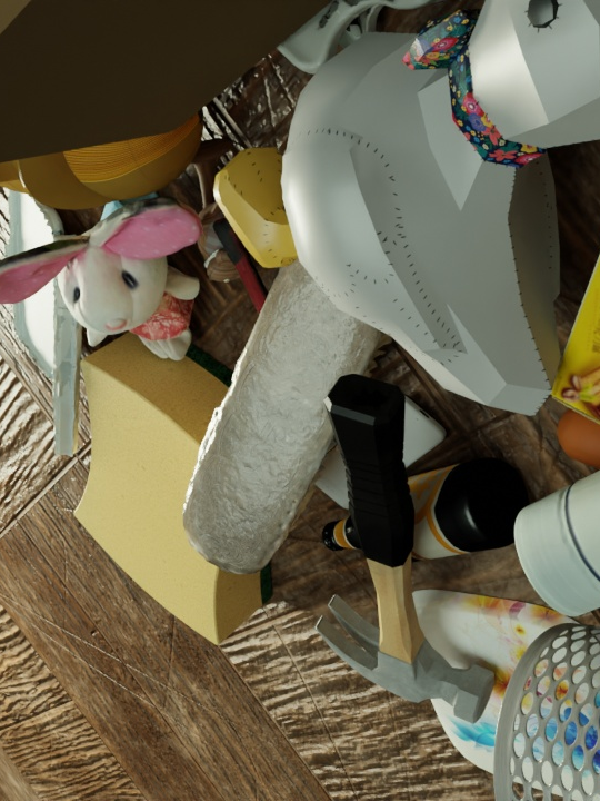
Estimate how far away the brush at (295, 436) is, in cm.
68.8
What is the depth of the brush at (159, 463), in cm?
89.7
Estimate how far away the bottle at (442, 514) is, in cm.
72.5
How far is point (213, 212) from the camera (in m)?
0.696
